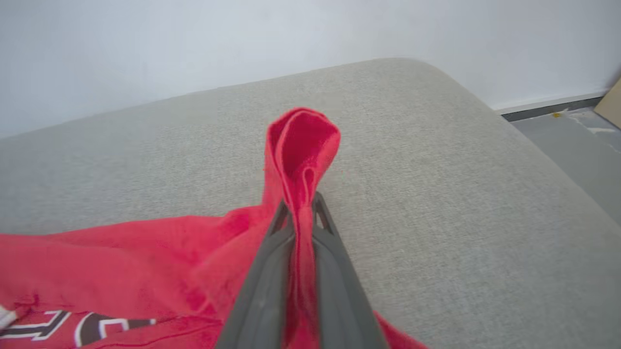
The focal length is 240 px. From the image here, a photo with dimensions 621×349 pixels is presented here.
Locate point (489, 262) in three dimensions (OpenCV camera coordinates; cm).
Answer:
(12.2, 4.8, 15.7)

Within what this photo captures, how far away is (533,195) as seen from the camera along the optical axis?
0.616 feet

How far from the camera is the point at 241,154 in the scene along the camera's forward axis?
9.13 inches

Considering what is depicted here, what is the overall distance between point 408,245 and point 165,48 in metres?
0.515

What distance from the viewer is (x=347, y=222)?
7.08 inches

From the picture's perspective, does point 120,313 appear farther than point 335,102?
No

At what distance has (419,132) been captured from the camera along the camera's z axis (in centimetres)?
24.1

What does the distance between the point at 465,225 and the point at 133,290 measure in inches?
9.45

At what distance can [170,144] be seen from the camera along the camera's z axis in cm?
25.3

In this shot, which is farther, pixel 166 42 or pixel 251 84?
pixel 166 42

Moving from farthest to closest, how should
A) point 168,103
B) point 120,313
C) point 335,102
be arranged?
point 168,103 → point 335,102 → point 120,313

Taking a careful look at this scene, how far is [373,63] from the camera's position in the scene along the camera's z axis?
1.197 ft

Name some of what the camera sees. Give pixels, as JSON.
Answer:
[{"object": "floor", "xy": [581, 145]}]

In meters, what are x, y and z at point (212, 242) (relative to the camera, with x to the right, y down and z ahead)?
(-0.072, 0.037, 0.172)

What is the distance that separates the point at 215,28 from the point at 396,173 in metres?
0.421

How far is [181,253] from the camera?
0.565ft

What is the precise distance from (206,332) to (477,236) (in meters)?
0.193

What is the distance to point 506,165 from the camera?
0.208m
